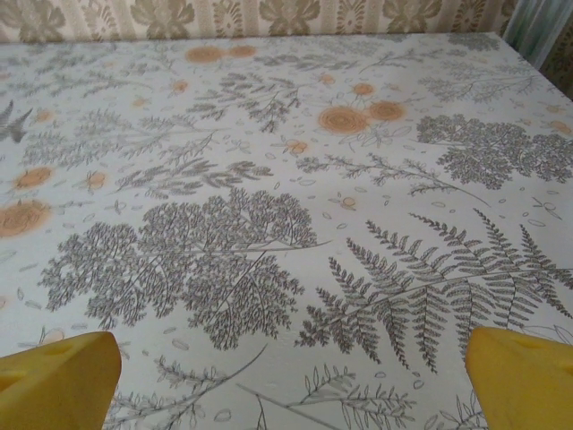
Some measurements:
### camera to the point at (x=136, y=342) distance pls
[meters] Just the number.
0.169

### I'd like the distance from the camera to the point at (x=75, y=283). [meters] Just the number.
0.190

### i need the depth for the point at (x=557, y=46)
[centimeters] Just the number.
39.2

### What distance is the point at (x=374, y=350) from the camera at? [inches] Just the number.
6.6

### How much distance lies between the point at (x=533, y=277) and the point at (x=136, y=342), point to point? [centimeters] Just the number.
21.4

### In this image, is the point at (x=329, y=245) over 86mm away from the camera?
Yep

